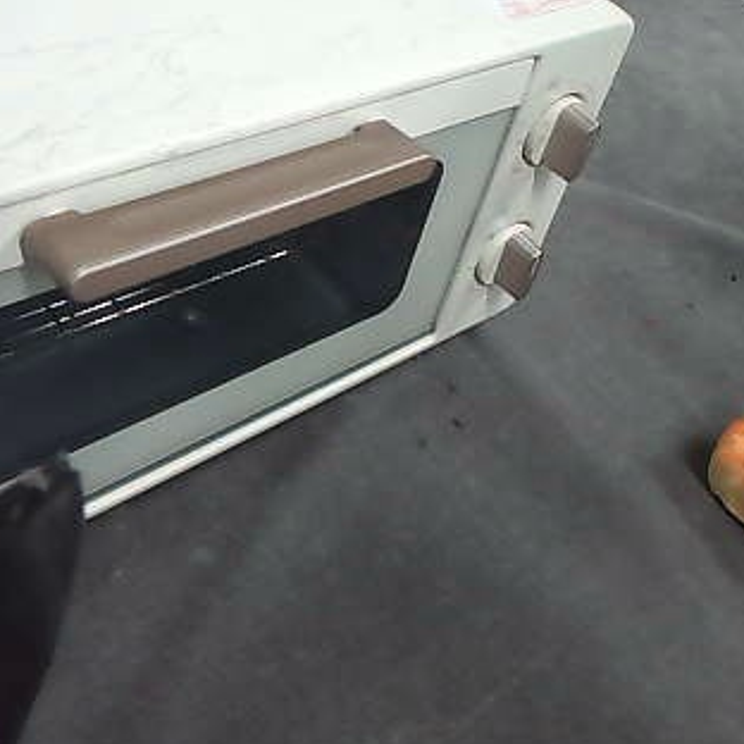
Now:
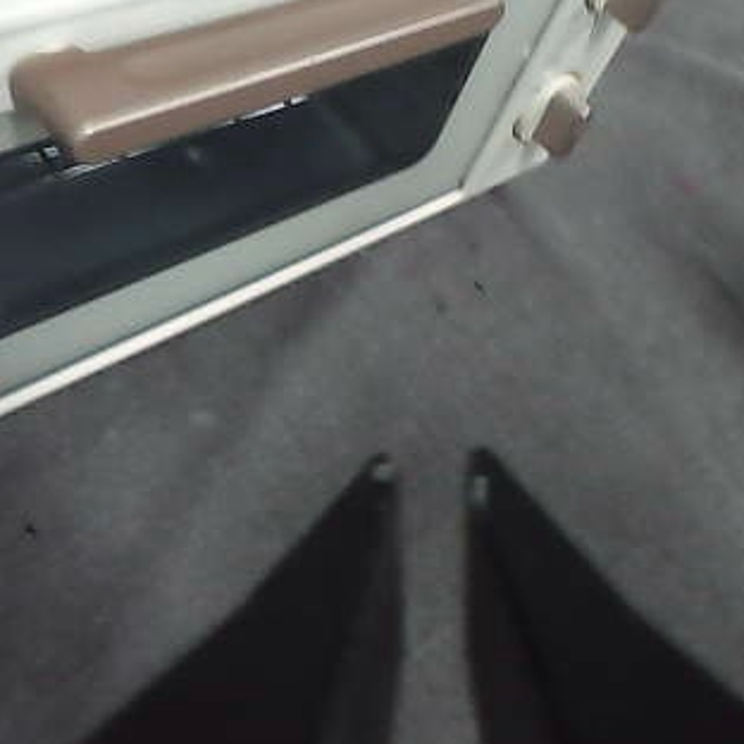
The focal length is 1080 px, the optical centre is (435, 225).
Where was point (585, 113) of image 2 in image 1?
[537, 255]
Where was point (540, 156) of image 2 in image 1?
[505, 299]
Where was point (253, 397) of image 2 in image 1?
[248, 532]
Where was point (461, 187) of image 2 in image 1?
[433, 330]
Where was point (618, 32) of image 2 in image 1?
[560, 183]
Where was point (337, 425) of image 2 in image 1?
[326, 555]
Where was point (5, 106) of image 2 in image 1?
[18, 261]
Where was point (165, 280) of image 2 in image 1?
[162, 421]
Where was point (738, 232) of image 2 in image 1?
[702, 362]
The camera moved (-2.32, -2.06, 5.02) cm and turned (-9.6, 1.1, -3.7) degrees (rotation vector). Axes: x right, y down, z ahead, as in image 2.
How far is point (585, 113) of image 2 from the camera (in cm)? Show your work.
In image 1: (537, 255)
Lens distortion: small
Corrected for the turn = (537, 255) rotated by (9.6, -1.1, 3.7) degrees = (521, 79)
Parallax in x = 521 - 585 = -64 px
Pixels from centre = 521 - 435 = 86 px
Depth = (focal length × move right - pixels from centre × move ahead) / parallax = (1080 × (-2.32) - 86 × 5.02) / (-64) = (-2505.6 - 431.72) / (-64) = -2937.32 / (-64) = 45.9 cm
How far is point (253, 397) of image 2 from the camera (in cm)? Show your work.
In image 1: (248, 532)
Lens distortion: small
Corrected for the turn = (248, 532) rotated by (9.6, -1.1, 3.7) degrees = (220, 332)
Parallax in y = 332 - 397 = -65 px
Pixels from centre = 332 - 225 = 107 px
Depth = (focal length × move down - pixels from centre × move ahead) / parallax = (1080 × (-2.06) - 107 × 5.02) / (-65) = (-2224.8 - 537.14) / (-65) = -2761.94 / (-65) = 42.5 cm
